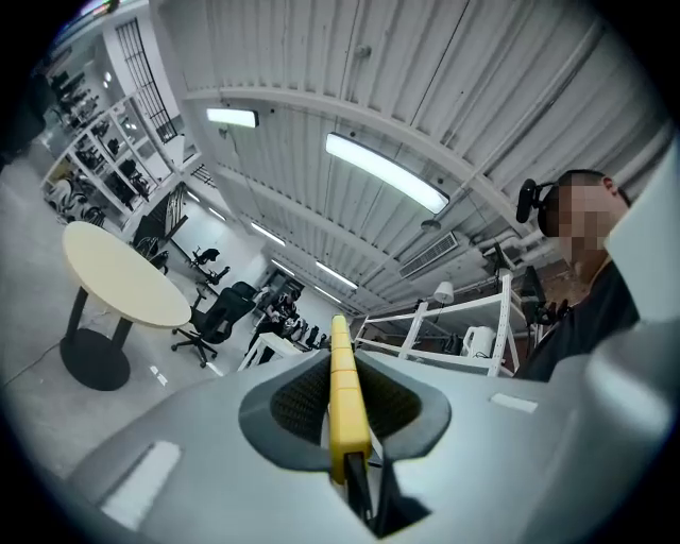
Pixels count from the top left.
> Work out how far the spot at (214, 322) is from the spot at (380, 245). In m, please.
Approx. 2.712 m
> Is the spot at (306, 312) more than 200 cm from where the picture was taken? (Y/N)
Y
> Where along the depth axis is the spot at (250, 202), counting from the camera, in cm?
Approx. 401.5 cm
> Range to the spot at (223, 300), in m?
Approx. 1.558 m
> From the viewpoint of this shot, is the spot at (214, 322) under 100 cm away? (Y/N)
N
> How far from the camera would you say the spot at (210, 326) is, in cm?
Approx. 151.5 cm
